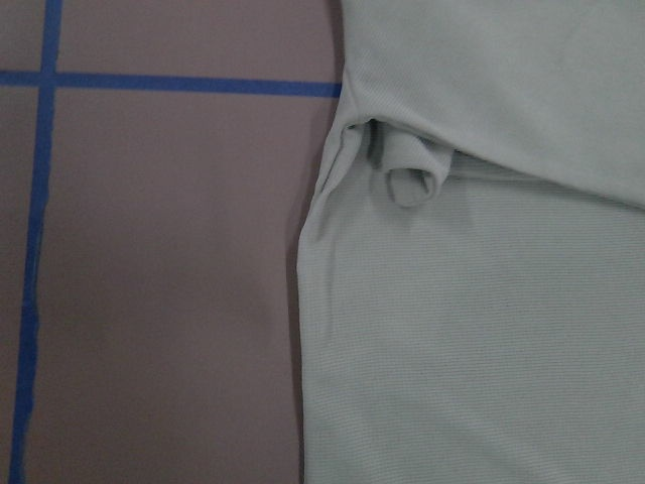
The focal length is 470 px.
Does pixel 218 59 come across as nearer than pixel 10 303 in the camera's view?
No

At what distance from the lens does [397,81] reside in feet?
0.978

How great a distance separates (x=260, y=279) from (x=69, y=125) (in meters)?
0.145

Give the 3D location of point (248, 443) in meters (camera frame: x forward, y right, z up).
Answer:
(0.260, -0.041, -0.110)

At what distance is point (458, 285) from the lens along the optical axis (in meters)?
0.284

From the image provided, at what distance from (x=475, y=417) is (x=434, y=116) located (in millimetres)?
184

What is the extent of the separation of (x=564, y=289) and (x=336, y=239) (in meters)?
0.146

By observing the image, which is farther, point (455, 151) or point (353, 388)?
point (455, 151)

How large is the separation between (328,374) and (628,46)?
0.983 feet

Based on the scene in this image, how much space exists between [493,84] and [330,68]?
10.7cm

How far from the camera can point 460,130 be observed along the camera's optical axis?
294mm

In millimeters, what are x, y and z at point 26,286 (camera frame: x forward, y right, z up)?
(260, -165, -23)

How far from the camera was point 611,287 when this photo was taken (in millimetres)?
294

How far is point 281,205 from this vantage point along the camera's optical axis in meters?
0.281

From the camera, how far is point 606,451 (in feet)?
0.914

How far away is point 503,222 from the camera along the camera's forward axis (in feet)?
0.959

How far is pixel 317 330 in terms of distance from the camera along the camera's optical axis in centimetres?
27.0

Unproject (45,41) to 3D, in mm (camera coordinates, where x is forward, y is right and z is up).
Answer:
(281, -167, 122)

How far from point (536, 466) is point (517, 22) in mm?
281

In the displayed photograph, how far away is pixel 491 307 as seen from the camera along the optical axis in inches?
11.22

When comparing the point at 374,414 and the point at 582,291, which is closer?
the point at 374,414
